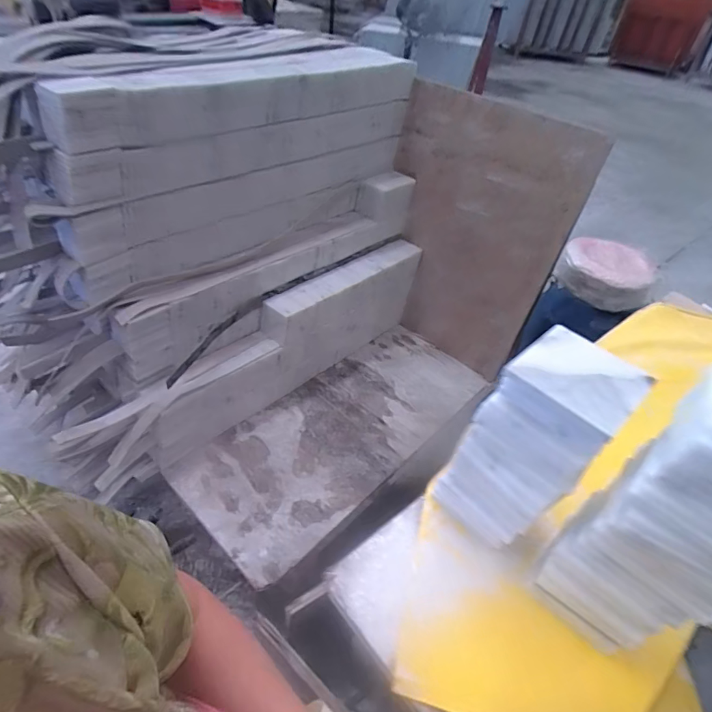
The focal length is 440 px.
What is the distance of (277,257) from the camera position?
1256mm

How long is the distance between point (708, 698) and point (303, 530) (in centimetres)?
108.0

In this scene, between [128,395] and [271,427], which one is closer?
[128,395]

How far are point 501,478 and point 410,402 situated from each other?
1.007m

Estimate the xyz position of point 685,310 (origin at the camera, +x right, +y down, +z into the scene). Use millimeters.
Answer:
(716, -99, 965)

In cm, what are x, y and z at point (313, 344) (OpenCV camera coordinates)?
(-13.5, -3.8, 142.4)

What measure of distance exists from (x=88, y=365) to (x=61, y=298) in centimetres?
16.5

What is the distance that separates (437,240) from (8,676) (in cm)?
158.8

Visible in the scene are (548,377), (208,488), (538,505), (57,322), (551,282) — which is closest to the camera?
(548,377)

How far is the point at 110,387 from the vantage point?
120.4 cm

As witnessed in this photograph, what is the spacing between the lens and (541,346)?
426mm

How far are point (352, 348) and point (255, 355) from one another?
18.13 inches

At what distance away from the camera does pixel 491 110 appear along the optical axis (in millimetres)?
1259

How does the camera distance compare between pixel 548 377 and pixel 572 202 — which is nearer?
pixel 548 377

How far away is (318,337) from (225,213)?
1.534 feet

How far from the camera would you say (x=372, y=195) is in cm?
152.7

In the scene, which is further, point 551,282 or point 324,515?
point 551,282

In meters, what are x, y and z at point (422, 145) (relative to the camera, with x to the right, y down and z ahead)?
(0.225, -0.713, 1.502)

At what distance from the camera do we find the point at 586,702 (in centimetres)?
44.9

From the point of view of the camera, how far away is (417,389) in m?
1.524

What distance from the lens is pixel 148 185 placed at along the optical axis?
0.976 meters

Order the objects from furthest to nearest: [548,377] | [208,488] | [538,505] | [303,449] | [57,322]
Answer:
[303,449]
[208,488]
[57,322]
[538,505]
[548,377]

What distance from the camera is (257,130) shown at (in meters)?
1.100
